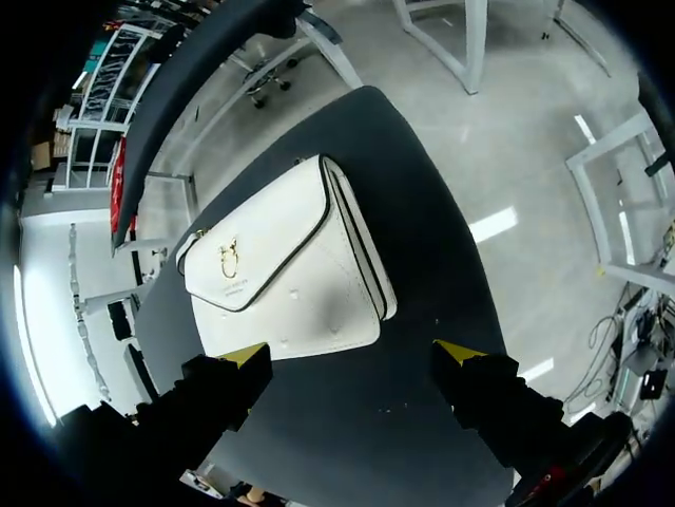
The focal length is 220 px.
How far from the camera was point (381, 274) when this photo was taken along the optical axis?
15.5 cm

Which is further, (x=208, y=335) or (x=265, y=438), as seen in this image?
(x=265, y=438)

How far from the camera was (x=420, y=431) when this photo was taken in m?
0.178

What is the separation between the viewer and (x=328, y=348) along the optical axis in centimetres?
13.5

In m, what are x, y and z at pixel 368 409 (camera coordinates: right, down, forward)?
(0.020, 0.155, 0.198)

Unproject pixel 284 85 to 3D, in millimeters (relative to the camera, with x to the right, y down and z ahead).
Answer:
(-404, -1093, 1017)

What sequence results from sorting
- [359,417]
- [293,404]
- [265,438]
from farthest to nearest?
1. [265,438]
2. [293,404]
3. [359,417]

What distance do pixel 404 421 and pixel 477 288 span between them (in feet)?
0.507

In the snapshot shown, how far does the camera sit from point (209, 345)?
185 millimetres

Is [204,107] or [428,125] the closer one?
[428,125]

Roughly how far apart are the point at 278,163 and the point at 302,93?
1.217 m

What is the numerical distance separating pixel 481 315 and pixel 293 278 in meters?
0.145

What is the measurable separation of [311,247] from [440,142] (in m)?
0.915

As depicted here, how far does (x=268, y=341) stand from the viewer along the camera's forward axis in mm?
154

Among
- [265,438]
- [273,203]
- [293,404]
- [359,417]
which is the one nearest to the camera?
[273,203]

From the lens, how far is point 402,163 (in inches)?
6.54

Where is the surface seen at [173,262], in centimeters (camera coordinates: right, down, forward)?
(-33.3, 0.1, 32.6)

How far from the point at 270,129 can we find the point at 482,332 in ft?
4.650

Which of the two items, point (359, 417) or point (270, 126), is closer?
point (359, 417)

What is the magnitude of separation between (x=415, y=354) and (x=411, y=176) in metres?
0.148

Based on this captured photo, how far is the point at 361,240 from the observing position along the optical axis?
0.498 feet

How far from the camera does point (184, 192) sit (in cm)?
141.3

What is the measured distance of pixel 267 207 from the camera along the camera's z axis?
0.474 feet
